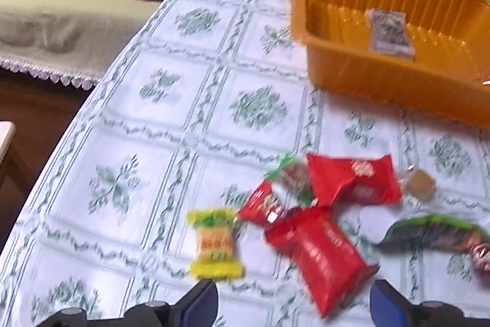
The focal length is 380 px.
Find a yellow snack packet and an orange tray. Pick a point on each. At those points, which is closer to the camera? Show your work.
Yellow snack packet: at (217, 261), depth ≈ 23.3 cm
Orange tray: at (460, 36), depth ≈ 44.9 cm
Depths: 23.3 < 44.9
Closer: yellow snack packet
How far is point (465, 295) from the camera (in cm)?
25.9
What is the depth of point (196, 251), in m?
0.231
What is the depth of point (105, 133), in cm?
26.9
